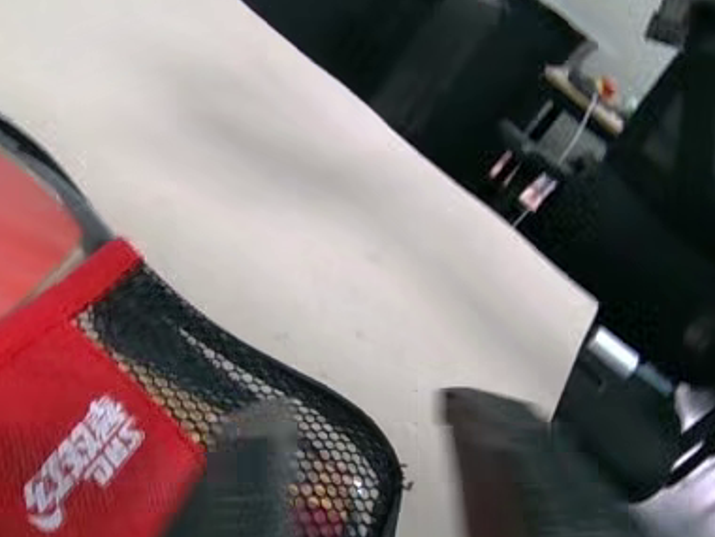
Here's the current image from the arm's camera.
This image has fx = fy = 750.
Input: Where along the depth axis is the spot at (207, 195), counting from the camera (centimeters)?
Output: 32.1 centimeters
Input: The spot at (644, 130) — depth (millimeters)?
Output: 1204 millimeters
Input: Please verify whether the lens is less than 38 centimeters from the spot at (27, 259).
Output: yep
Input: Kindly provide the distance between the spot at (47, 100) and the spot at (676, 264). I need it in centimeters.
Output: 106.3 centimeters
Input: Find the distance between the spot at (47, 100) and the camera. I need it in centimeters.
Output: 29.8 centimeters
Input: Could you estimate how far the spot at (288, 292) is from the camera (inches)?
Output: 11.9 inches
